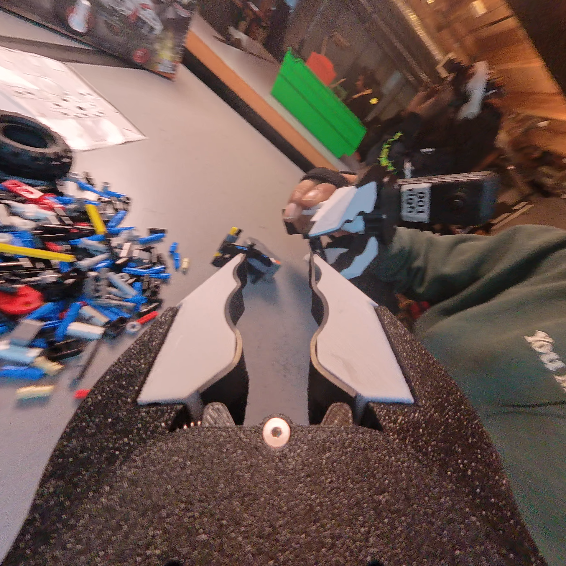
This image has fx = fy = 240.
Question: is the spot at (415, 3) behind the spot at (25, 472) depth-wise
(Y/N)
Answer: Y

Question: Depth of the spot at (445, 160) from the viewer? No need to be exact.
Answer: The depth is 62cm.

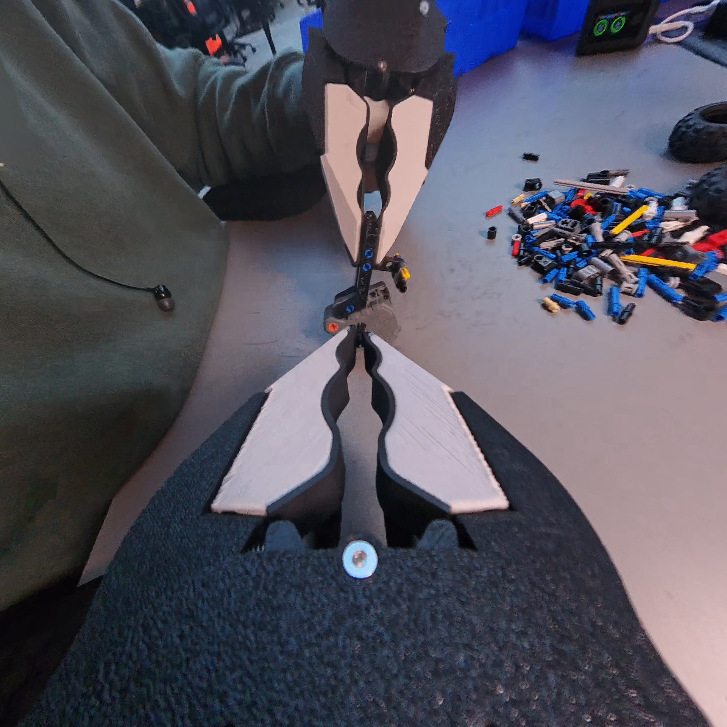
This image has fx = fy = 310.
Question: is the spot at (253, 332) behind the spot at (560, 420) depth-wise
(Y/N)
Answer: Y

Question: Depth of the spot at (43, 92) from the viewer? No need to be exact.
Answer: The depth is 22cm.

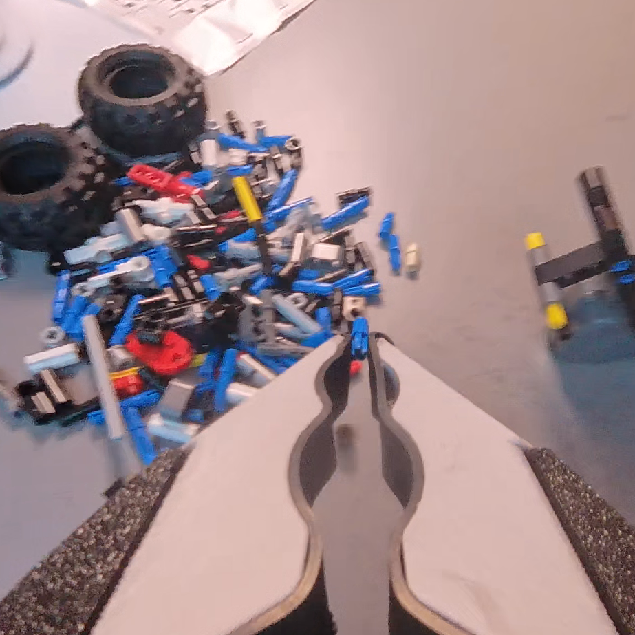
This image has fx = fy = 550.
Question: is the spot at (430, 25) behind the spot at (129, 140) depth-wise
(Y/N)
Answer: Y

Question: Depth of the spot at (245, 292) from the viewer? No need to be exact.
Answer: The depth is 23cm.

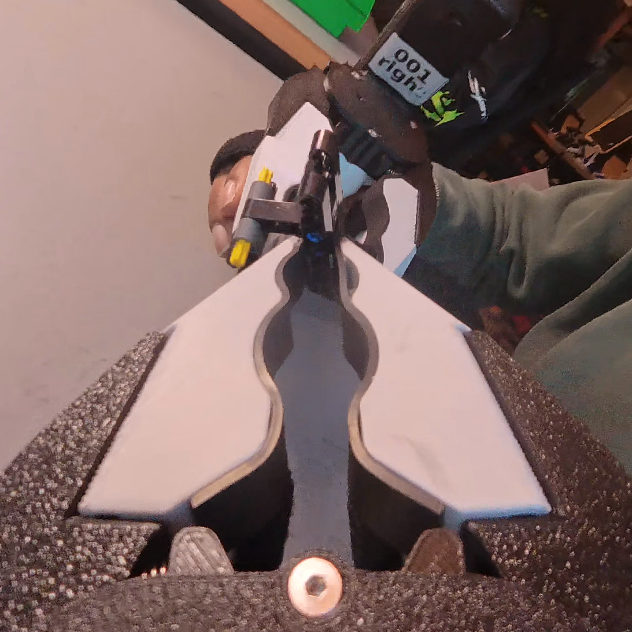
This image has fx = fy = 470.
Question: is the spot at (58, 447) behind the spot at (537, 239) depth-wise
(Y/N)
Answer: N

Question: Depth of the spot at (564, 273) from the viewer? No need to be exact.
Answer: The depth is 42cm.

